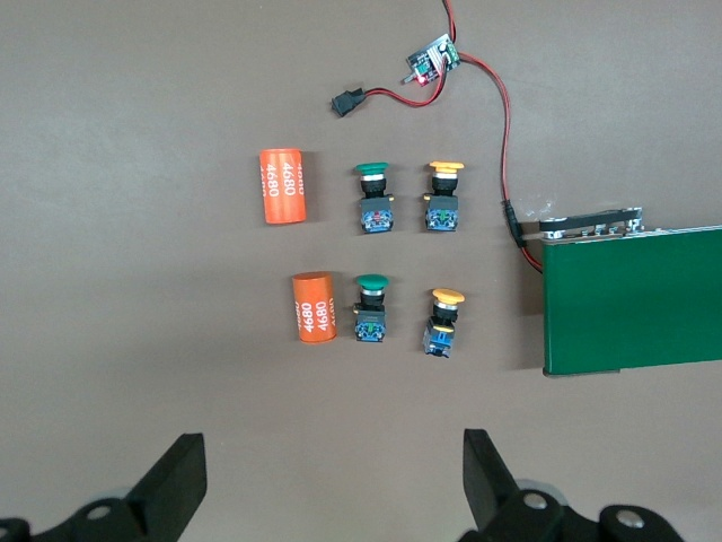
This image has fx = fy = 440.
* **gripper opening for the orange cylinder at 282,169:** 45mm.
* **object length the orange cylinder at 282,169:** 79mm.
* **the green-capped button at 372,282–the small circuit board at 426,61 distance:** 255mm.
